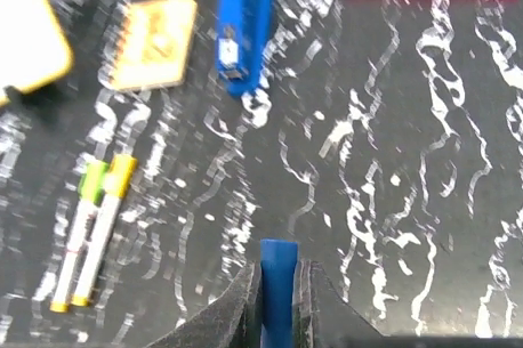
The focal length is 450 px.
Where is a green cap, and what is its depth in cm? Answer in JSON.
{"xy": [91, 183], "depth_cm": 41.8}
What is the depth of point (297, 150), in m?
0.375
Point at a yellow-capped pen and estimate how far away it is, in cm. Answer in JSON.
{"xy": [117, 180], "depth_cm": 41.2}
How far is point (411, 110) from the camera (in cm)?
35.6
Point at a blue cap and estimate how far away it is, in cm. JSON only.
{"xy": [279, 255], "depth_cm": 13.8}
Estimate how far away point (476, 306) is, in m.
0.291
